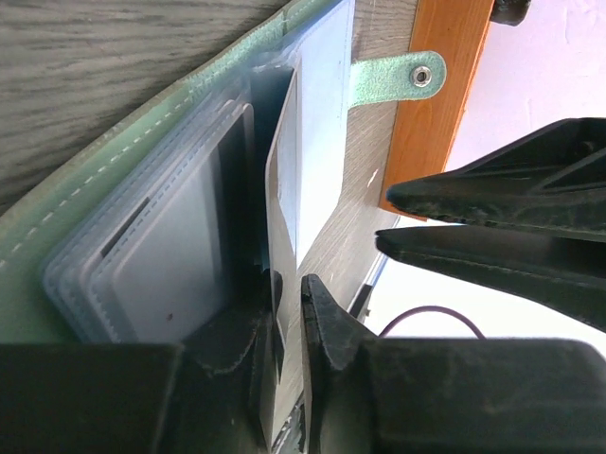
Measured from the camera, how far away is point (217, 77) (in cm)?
8.8

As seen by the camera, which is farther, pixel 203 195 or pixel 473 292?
pixel 473 292

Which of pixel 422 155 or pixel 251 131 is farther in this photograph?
pixel 422 155

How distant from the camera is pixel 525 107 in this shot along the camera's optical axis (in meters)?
0.542

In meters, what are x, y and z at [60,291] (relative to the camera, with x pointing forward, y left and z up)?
(0.059, 0.036, -0.009)

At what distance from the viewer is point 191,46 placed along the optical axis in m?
0.083

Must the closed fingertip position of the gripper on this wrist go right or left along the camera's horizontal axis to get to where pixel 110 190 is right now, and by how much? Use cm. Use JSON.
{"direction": "left", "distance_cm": 2.7}

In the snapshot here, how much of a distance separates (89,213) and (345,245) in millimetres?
253

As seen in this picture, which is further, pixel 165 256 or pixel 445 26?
pixel 445 26

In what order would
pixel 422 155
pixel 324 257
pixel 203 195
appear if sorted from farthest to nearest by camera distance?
pixel 422 155 → pixel 324 257 → pixel 203 195

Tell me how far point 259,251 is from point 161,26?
66 millimetres

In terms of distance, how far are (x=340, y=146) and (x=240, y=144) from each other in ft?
0.300

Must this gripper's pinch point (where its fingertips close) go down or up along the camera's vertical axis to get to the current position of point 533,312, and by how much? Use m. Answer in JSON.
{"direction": "down", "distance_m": 0.119}

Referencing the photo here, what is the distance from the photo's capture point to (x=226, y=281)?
0.104m

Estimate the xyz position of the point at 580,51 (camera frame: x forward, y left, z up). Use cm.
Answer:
(49.4, -33.3, 21.1)

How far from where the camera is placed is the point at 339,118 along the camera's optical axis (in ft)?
0.554

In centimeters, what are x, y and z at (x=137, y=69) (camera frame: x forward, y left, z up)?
(7.2, 2.9, 2.8)

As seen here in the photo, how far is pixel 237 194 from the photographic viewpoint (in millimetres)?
98

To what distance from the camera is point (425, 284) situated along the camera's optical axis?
0.716 meters

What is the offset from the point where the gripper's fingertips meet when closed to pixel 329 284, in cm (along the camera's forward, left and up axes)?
(14.3, -2.4, -2.2)

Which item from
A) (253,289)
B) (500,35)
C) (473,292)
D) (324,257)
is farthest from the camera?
(473,292)

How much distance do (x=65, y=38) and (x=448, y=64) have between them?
0.297 meters

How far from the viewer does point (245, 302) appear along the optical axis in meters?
0.109

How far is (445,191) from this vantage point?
0.110m

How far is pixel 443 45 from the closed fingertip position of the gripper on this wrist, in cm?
23.6

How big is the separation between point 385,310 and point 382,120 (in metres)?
0.536

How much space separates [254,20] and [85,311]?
3.12 inches
